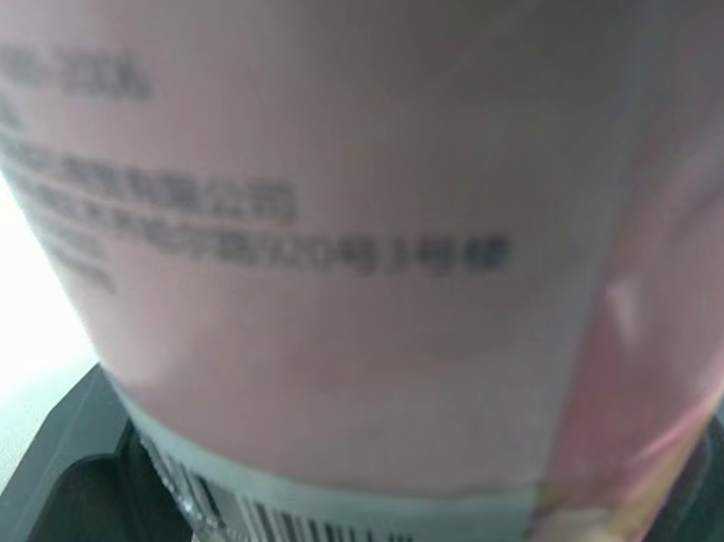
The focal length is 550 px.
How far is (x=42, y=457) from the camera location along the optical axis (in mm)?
58

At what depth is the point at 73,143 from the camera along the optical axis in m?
0.041

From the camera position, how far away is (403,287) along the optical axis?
4.1cm

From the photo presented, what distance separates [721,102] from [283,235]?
0.102 ft

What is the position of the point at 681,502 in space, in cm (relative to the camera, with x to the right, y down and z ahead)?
(3.6, 2.6, 6.4)

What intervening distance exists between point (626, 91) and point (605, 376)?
0.96 inches

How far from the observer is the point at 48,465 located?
2.24 inches

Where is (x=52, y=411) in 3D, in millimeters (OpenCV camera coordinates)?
(-37, 17, 64)

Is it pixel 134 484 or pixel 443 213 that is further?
pixel 134 484

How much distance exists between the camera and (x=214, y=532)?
0.197ft

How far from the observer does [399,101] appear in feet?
0.112

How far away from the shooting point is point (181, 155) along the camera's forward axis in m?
0.038

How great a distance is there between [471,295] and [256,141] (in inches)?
0.74

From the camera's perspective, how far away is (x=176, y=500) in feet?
0.206

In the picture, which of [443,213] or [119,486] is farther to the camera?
[119,486]

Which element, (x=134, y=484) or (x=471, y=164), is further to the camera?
(x=134, y=484)

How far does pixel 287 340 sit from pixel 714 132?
3.5 cm

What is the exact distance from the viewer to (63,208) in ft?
0.152

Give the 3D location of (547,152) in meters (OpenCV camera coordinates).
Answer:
(0.012, -0.008, 0.036)

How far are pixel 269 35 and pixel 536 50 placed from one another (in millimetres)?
16
